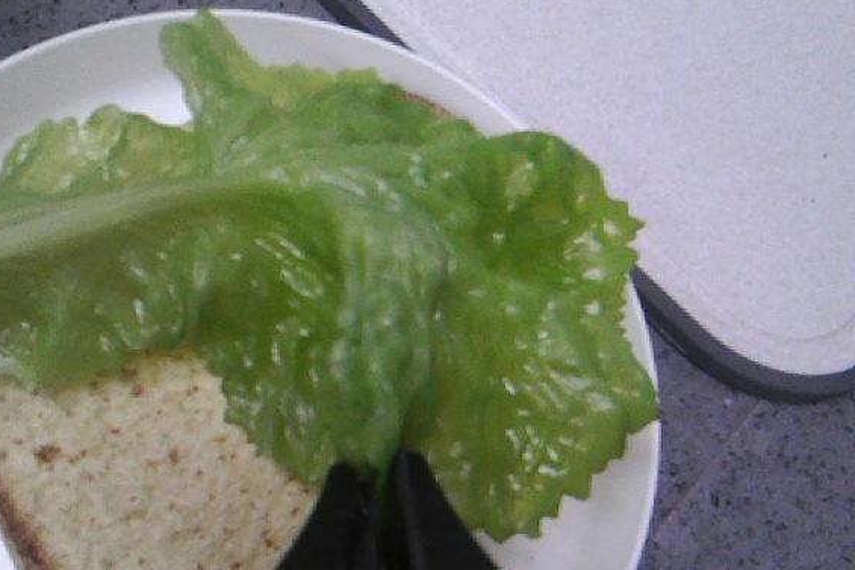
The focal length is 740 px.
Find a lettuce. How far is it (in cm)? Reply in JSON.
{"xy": [392, 277], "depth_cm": 12.8}
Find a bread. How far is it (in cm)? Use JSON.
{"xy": [147, 519], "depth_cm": 14.6}
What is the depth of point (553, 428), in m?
0.14
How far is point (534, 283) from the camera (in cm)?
15.8
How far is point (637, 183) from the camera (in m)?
0.22
